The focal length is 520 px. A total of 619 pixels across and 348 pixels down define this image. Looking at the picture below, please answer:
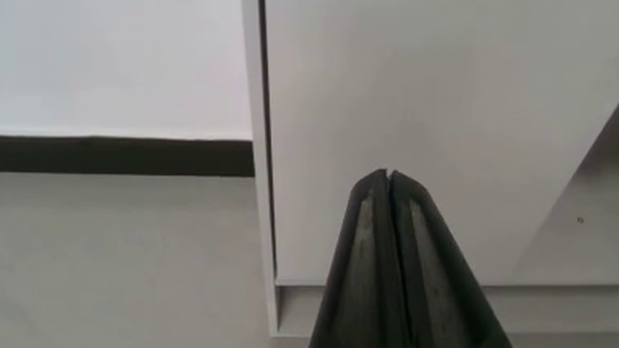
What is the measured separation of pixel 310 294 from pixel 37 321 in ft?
1.022

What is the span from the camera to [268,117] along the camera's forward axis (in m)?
0.335

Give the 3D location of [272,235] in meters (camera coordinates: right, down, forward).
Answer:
(-0.031, 0.050, 0.424)

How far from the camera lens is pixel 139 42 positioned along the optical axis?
597 millimetres

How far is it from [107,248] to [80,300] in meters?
0.072

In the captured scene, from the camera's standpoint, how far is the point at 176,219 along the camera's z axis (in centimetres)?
68.3

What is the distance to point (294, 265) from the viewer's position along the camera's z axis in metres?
0.461

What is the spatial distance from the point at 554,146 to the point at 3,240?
2.097 ft

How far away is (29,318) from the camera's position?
600mm

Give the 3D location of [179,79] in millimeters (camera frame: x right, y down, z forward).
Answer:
(-153, -111, 630)

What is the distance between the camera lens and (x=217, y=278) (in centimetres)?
63.4

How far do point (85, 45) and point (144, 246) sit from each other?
244 millimetres

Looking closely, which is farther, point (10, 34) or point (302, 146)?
point (10, 34)

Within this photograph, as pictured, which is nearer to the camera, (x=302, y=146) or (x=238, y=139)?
(x=302, y=146)

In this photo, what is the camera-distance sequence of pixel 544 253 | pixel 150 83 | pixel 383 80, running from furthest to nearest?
pixel 150 83, pixel 544 253, pixel 383 80

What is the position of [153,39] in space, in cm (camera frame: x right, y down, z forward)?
(-17.1, -14.7, 59.4)

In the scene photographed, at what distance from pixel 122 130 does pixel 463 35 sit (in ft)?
1.666

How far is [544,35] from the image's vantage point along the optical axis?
296 mm

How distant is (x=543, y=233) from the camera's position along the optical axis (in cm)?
52.9

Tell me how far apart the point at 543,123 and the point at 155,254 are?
48.6 cm

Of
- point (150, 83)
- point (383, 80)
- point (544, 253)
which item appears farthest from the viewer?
point (150, 83)

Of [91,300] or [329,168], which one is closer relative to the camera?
[329,168]

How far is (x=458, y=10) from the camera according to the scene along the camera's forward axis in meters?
0.283
